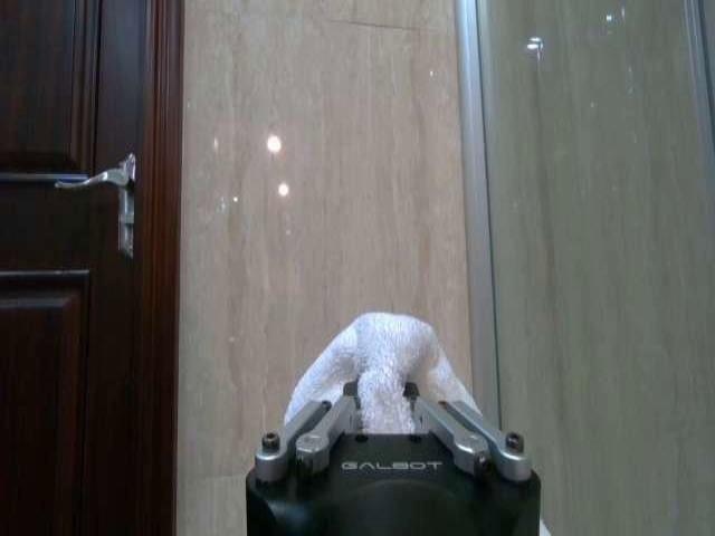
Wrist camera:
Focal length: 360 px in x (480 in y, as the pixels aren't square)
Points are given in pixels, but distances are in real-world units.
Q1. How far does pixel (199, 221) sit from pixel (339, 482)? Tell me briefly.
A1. distance from pixel (339, 482) to pixel (199, 221) is roughly 55.5 cm

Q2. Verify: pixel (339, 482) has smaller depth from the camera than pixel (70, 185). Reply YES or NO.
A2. YES

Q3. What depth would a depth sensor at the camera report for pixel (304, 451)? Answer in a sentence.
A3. Relative to the camera, pixel (304, 451) sits at a depth of 12.7 cm.

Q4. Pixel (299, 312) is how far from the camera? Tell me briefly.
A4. The z-distance from the camera to pixel (299, 312) is 60.9 cm.

